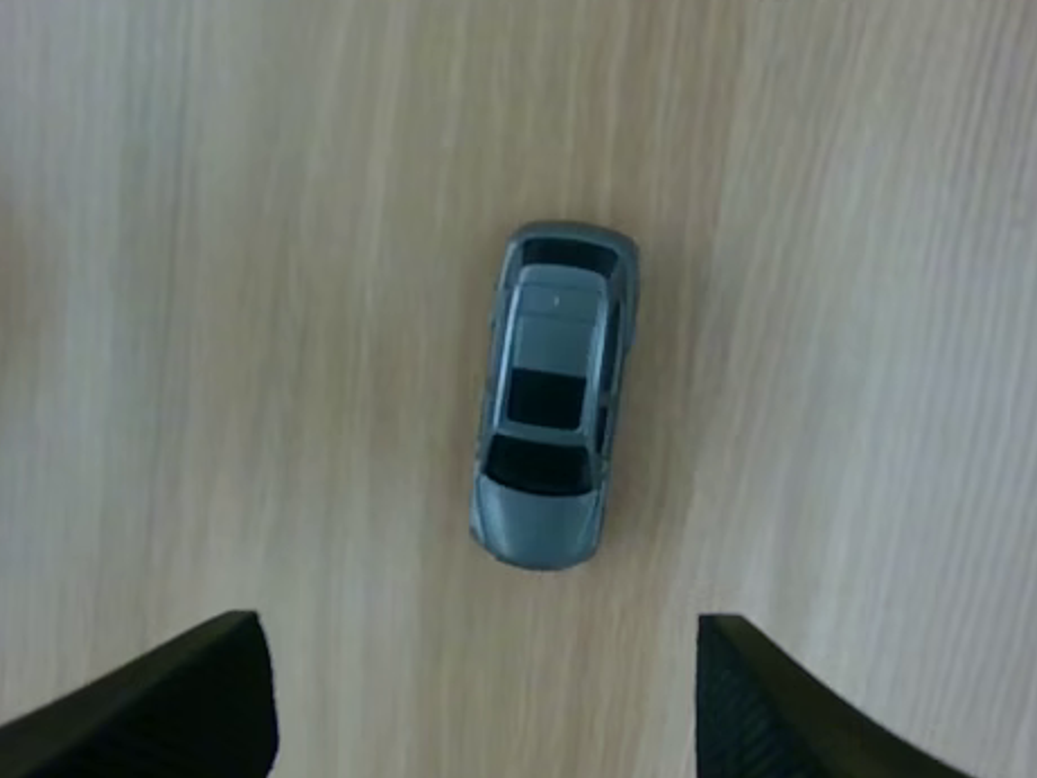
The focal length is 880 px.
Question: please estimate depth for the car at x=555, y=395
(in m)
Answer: ~0.162 metres

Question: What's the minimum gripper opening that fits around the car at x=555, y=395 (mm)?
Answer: ~25 millimetres

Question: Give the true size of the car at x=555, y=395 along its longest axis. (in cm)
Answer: ~6.7 centimetres

